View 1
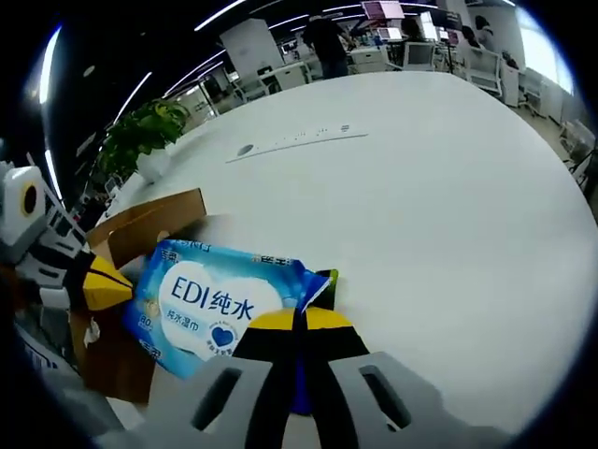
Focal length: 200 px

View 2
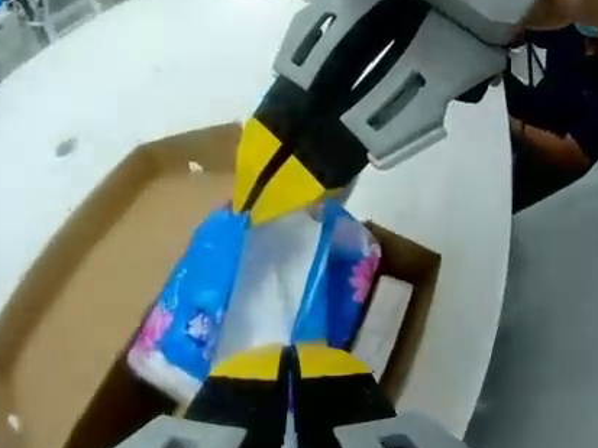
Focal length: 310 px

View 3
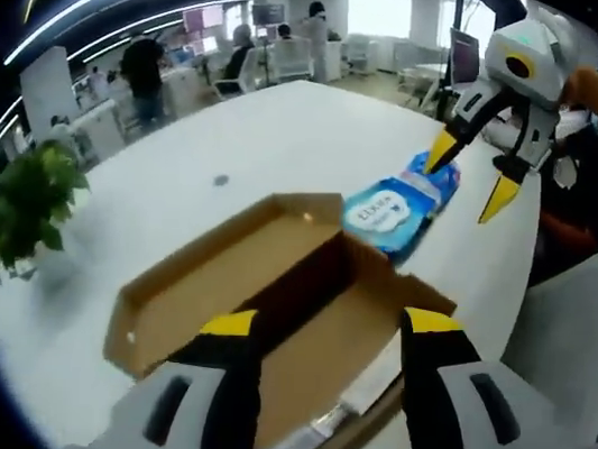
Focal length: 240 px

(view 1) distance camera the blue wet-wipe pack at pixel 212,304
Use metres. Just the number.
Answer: 0.120
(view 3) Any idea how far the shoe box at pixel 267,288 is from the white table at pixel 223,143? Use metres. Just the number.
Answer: 0.536
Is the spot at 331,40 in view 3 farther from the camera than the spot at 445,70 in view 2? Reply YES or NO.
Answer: YES
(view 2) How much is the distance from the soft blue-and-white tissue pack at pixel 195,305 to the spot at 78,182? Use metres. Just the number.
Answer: 0.316
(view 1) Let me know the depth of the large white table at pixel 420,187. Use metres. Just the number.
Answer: 0.180
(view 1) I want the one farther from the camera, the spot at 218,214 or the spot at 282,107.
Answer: spot at 282,107
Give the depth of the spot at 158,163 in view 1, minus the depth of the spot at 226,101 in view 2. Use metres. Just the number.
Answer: 0.153
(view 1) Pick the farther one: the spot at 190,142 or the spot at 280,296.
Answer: spot at 190,142
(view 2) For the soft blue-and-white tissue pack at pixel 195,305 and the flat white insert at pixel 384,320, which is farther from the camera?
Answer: flat white insert
